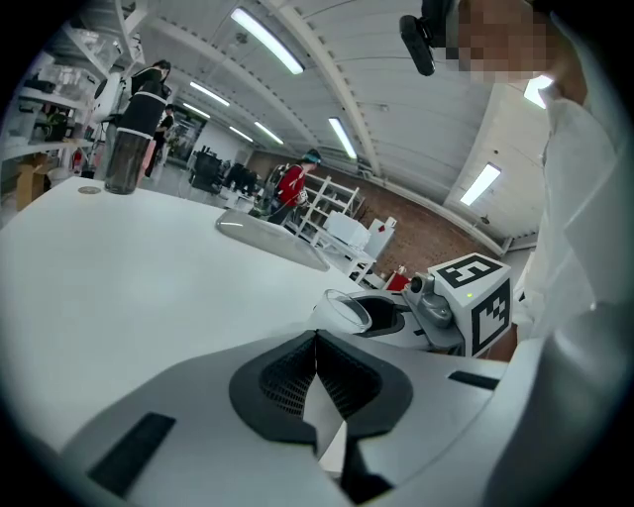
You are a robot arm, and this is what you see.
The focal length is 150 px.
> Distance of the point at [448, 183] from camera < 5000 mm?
Yes.
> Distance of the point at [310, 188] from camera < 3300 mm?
No.
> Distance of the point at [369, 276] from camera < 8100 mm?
Yes.
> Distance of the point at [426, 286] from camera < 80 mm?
No.
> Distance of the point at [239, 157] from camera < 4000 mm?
No.
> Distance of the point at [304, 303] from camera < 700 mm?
Yes.
